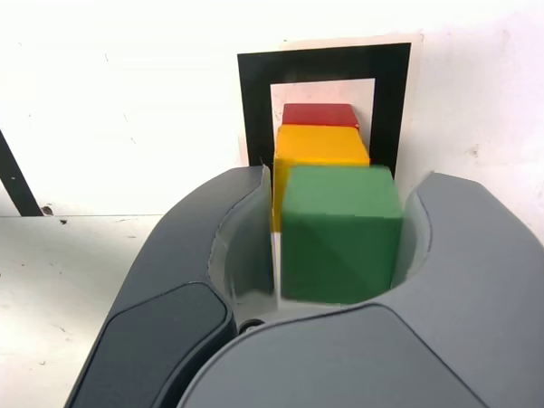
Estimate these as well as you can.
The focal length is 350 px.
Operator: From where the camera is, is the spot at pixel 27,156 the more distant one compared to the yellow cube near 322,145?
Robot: yep
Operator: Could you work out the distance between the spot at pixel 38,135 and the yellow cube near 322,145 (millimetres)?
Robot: 200 mm
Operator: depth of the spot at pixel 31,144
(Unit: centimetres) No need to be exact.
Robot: 24 cm
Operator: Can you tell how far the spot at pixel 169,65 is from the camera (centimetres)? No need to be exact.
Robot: 21 cm
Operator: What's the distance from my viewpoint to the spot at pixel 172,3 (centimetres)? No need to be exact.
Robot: 19 cm
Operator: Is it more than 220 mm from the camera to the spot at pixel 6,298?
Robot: yep
